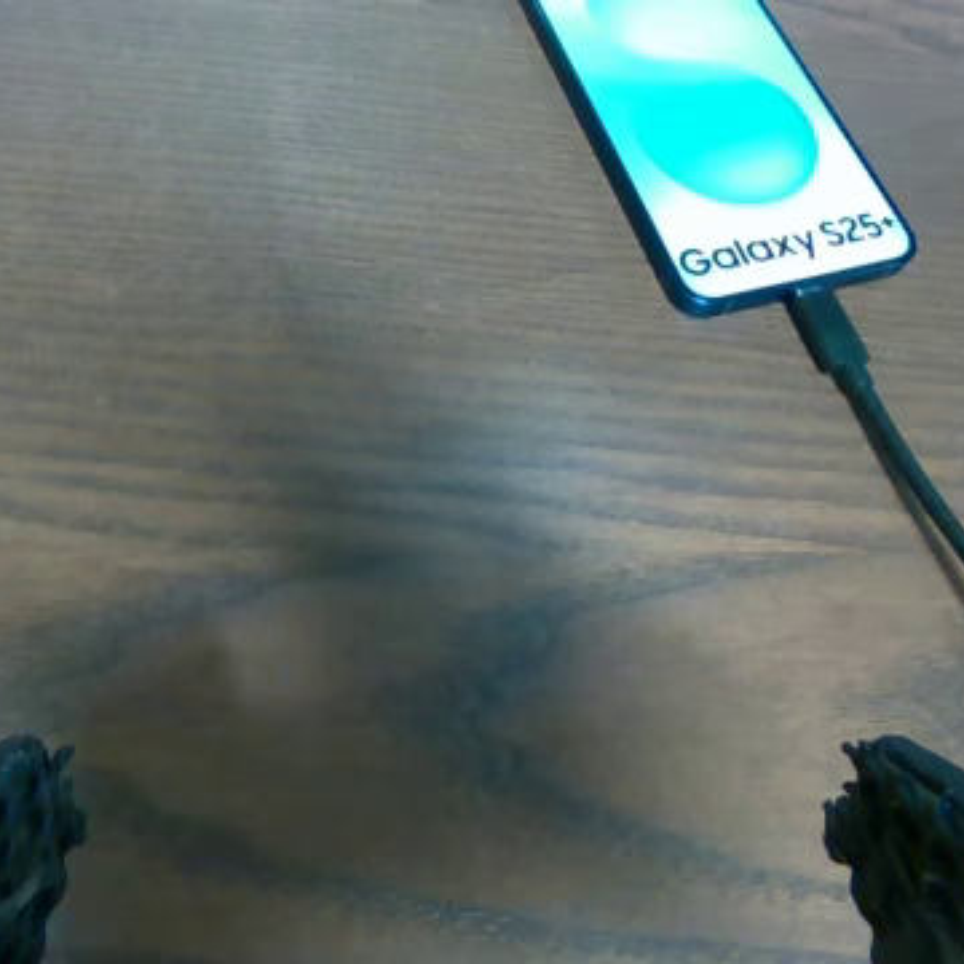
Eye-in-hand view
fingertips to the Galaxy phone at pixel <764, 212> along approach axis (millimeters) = 177
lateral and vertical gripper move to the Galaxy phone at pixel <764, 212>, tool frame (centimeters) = right by 8.8, up by 3.4
